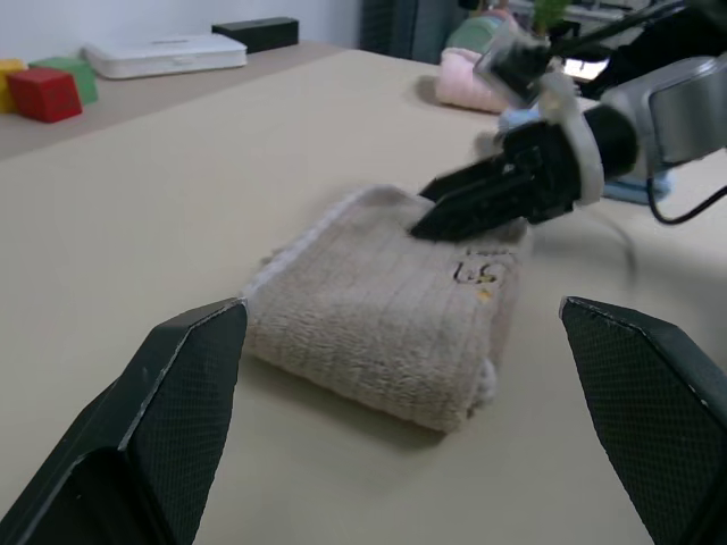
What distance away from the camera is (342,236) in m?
0.250

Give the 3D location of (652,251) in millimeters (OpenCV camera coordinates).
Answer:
(206, -18, 319)

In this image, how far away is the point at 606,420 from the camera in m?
0.084

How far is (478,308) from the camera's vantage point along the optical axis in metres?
0.200

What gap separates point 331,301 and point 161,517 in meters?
0.140

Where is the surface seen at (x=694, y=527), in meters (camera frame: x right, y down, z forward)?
(0.045, 0.035, 0.061)

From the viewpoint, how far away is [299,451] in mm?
168

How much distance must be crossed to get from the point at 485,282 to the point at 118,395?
0.184 m

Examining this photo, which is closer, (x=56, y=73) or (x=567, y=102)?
(x=567, y=102)

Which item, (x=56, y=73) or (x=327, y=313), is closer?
(x=327, y=313)

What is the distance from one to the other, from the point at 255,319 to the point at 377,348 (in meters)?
0.054

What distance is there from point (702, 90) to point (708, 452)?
0.263 meters

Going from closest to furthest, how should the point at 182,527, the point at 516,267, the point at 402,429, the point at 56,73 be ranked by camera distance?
the point at 182,527, the point at 402,429, the point at 516,267, the point at 56,73

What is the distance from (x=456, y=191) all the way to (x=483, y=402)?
132 millimetres

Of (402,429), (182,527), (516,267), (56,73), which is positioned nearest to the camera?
(182,527)

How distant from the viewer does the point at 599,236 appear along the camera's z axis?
0.330 meters

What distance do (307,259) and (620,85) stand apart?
0.218 meters

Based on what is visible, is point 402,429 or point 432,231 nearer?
point 402,429

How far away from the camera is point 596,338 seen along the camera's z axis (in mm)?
88

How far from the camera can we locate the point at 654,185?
14.87 inches

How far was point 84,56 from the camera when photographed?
0.563m

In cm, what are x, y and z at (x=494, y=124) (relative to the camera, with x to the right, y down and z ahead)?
(15.5, -18.3, 53.5)

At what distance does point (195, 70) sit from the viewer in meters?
0.601
